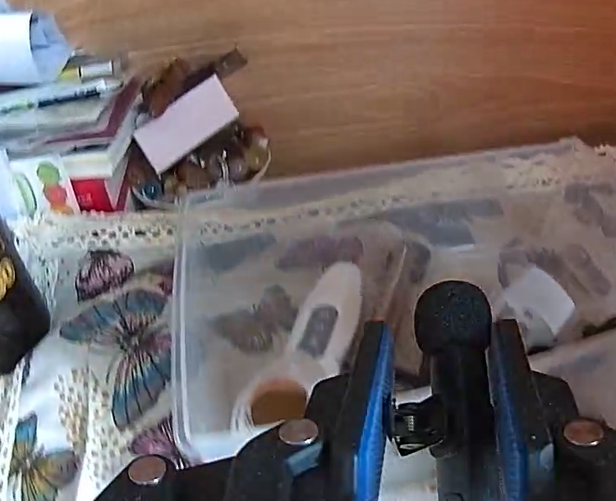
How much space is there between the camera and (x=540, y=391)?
85 millimetres

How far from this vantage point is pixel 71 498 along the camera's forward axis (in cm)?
20.8

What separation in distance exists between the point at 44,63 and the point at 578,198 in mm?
421

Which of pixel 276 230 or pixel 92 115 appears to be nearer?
pixel 92 115

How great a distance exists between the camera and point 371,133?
0.430m

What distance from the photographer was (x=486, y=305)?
115 mm

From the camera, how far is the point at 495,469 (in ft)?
0.317

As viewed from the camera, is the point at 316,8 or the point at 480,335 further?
the point at 316,8

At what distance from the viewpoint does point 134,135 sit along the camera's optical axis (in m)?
0.330

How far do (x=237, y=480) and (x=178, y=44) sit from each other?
36.3cm

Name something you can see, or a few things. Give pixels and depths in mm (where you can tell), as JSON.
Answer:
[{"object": "clear plastic bin", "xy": [213, 245]}, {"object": "small black microphone", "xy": [456, 336], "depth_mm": 113}]

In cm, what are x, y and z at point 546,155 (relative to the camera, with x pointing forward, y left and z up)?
(38.1, -19.7, 8.0)

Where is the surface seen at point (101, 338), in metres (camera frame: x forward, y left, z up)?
(0.281, 0.126, -0.053)

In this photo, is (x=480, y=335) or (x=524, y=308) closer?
(x=480, y=335)

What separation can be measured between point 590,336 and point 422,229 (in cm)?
14.0

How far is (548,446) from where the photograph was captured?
0.068 m

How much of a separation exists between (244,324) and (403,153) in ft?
0.772

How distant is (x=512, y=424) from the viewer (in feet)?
0.252
